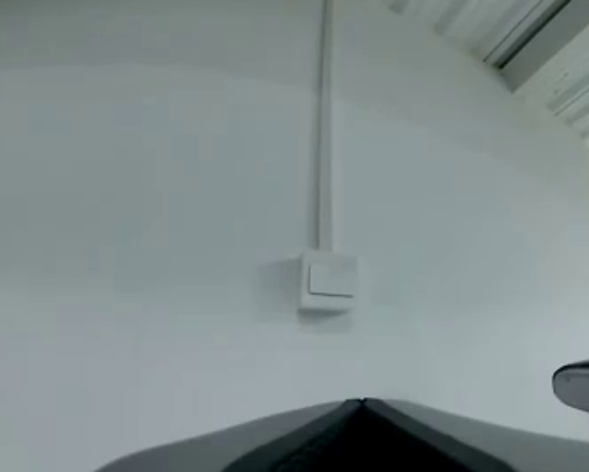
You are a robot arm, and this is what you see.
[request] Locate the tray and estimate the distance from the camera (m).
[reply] Not visible.
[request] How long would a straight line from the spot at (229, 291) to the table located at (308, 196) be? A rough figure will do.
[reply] No table in this image.
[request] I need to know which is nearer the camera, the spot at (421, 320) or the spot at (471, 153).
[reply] The spot at (421, 320).
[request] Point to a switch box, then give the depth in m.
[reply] (329, 279), 0.38 m
